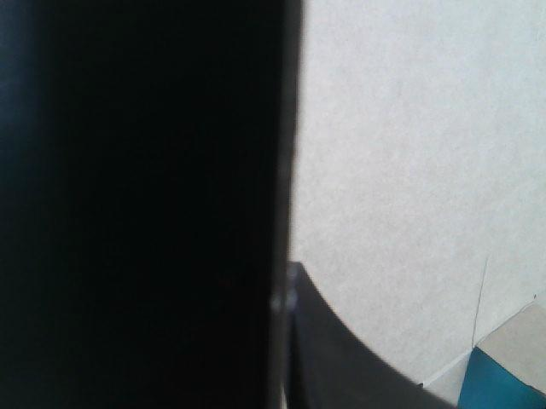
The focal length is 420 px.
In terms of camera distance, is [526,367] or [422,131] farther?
[526,367]

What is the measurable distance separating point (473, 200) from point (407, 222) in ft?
0.201

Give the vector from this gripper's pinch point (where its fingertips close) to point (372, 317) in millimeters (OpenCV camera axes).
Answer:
(48, 33, 85)

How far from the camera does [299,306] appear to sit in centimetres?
9.1

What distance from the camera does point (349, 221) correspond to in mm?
171

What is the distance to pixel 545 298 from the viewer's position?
38.3 cm

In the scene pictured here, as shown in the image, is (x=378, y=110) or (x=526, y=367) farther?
(x=526, y=367)

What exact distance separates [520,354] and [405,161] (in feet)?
0.729

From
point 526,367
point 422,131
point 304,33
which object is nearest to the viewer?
point 304,33

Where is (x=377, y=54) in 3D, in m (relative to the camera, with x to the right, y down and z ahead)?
(0.039, -0.046, 0.153)

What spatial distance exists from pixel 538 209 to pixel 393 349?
16.5 centimetres

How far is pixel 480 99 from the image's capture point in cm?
21.0

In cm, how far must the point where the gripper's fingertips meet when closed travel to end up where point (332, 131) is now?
6.1

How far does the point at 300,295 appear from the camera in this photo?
95 mm

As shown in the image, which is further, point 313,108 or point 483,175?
point 483,175

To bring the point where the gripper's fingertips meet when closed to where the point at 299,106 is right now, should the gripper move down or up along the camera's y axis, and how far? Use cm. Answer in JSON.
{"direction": "up", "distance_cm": 5.6}

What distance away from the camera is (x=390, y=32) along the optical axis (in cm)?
15.3

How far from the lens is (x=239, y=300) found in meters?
0.094

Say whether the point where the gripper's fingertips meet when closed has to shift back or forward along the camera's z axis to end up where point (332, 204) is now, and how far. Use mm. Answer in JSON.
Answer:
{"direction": "forward", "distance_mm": 41}

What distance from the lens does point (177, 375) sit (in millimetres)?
68

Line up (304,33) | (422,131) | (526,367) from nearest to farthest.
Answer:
1. (304,33)
2. (422,131)
3. (526,367)

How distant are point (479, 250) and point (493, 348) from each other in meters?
0.097

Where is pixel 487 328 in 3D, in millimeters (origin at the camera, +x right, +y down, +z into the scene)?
(159, 106, 311)

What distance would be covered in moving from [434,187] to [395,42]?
0.081 metres

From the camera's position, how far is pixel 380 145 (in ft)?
0.557

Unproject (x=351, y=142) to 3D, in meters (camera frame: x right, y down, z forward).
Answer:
(0.030, -0.015, 0.158)

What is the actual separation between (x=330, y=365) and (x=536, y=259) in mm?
335
